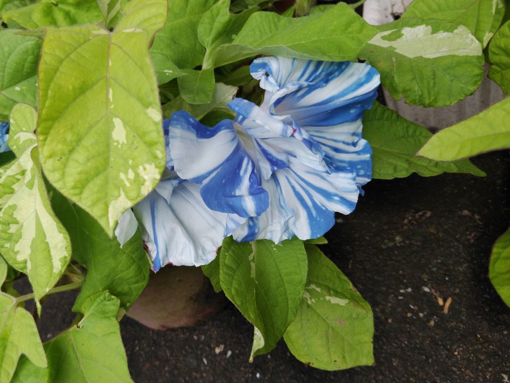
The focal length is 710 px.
> For this image, determine the depth of the point at [301, 40]. No need to be exact.
The depth of the point at [301, 40] is 0.34 m.
> For this image, determine the depth of the green stem @ [52, 291]. No need to be exact.
The depth of the green stem @ [52, 291] is 0.44 m.
> For this image, determine the depth of the morning glory flower @ [283, 149]. No need to be exact.
The depth of the morning glory flower @ [283, 149] is 0.36 m.
